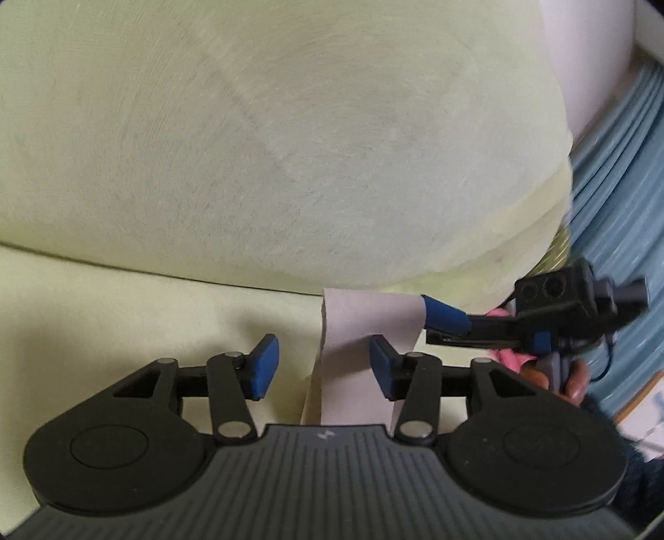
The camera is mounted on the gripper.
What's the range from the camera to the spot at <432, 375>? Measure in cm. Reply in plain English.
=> The range from the camera to the spot at <432, 375> is 8.5 centimetres.
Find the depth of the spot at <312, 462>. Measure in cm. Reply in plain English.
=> The spot at <312, 462> has a depth from the camera of 5.3 centimetres.
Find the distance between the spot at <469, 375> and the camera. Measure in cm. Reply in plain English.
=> Seen from the camera, the spot at <469, 375> lies at a depth of 8.7 centimetres.
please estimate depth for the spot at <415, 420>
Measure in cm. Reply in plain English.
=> From where the picture was taken, the spot at <415, 420> is about 6.5 centimetres away.
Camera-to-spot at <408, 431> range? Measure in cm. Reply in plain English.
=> From the look of it, the spot at <408, 431> is 6.1 centimetres from the camera.
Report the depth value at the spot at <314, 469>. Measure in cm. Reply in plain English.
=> The range from the camera to the spot at <314, 469> is 5.1 centimetres.
